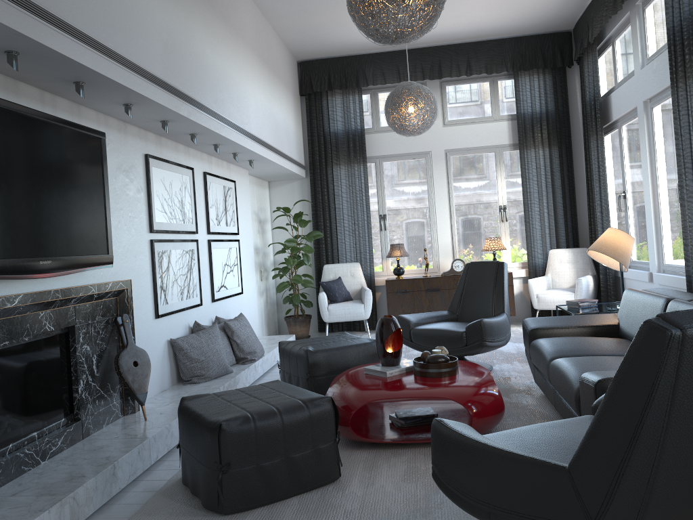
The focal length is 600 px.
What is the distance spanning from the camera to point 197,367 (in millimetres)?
4142

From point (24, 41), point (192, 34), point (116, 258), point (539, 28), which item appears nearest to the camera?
point (24, 41)

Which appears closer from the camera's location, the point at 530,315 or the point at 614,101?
the point at 614,101

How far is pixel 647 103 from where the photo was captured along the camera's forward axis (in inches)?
203

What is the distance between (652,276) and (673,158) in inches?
42.7

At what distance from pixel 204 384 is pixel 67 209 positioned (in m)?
1.70

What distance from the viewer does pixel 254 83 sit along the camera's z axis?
17.5 ft

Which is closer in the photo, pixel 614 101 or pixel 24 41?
pixel 24 41

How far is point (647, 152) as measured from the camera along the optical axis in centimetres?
515

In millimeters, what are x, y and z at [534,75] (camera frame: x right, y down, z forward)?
(2177, -1852, 6925)

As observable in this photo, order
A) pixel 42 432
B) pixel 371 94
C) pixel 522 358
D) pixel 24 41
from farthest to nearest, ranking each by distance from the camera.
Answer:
1. pixel 371 94
2. pixel 522 358
3. pixel 42 432
4. pixel 24 41

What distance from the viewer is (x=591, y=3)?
5.94m

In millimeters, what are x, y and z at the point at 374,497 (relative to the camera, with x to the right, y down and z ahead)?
(114, 1056, 2424)

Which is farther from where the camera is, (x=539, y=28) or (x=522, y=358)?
(x=539, y=28)

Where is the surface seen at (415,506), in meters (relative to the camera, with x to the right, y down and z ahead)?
(0.26, 1.04, 2.30)

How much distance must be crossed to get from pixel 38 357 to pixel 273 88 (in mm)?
3897

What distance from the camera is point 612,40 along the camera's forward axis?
5.93m

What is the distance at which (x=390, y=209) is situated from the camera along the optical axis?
23.8 feet

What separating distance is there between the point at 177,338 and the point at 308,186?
3538 millimetres

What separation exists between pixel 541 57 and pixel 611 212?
75.7 inches

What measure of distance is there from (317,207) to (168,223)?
10.5 feet

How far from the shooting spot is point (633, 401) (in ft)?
4.53

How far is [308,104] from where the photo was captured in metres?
7.29
